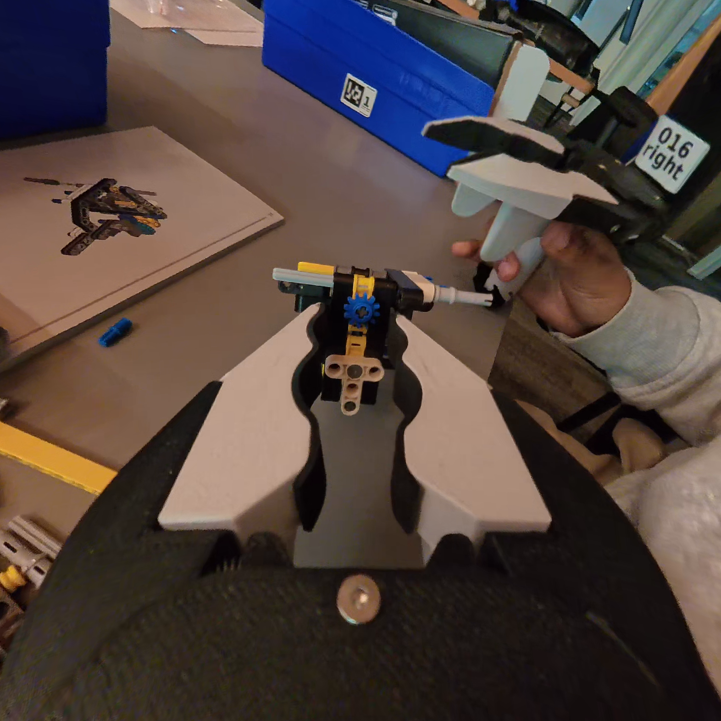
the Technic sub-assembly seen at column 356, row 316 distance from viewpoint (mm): 139
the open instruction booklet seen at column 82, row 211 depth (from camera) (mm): 207
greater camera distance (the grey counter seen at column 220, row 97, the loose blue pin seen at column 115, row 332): grey counter
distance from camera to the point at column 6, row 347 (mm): 149
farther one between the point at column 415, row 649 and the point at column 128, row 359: point at column 128, row 359
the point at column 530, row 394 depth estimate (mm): 1397
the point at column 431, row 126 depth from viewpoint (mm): 184
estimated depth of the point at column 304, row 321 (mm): 120
